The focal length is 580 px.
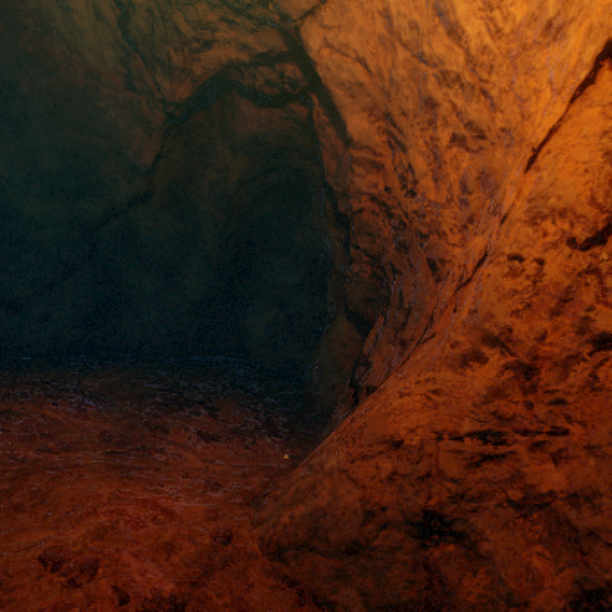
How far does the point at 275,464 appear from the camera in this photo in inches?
167

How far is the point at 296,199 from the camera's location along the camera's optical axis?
315 inches

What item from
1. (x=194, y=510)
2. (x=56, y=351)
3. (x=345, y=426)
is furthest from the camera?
(x=56, y=351)

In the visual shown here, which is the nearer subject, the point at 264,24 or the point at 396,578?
the point at 396,578

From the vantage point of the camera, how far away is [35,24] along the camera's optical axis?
6600 millimetres

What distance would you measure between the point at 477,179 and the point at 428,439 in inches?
79.3

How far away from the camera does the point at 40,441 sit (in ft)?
12.6

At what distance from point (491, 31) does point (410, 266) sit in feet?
6.30

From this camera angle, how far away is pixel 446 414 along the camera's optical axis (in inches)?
107

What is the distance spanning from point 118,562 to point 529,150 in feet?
9.01

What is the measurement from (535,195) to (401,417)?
1168mm

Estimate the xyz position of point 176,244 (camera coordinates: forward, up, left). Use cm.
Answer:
(764, 80, 177)

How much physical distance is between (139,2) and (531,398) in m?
5.78

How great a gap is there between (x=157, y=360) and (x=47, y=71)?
12.3 ft

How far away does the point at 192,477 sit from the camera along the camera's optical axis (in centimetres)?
366

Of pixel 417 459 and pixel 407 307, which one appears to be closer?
pixel 417 459

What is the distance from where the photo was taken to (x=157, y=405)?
5.20m

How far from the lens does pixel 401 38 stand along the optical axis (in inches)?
192

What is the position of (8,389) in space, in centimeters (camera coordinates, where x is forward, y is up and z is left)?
(474, -73, 261)

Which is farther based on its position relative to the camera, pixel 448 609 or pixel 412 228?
pixel 412 228

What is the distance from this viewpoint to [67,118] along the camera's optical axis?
7093mm

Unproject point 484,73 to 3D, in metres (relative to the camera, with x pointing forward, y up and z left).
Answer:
(3.78, 1.41, -1.06)

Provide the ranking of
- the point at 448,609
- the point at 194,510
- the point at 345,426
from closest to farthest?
the point at 448,609, the point at 194,510, the point at 345,426
